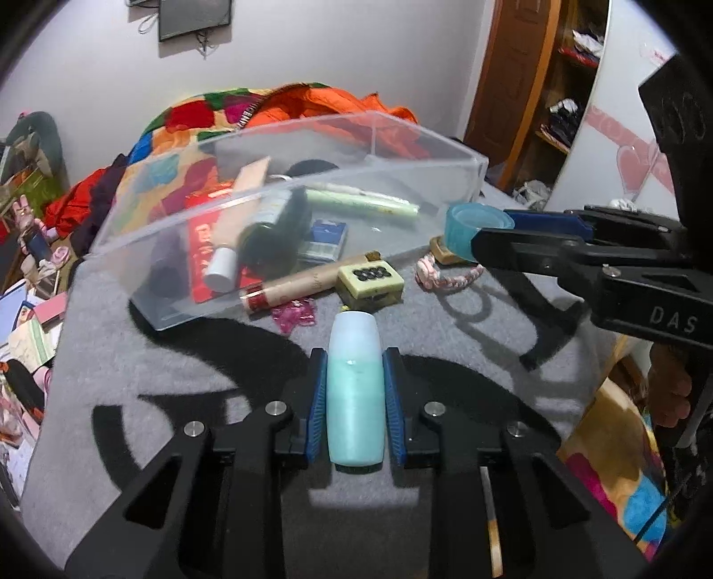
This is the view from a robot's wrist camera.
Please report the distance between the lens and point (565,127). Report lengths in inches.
About 35.8 in.
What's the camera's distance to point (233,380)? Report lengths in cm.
About 12.6 cm.
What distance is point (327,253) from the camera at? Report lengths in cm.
About 16.9 cm.
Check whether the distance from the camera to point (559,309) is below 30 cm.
Yes.
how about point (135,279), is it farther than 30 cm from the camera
No.
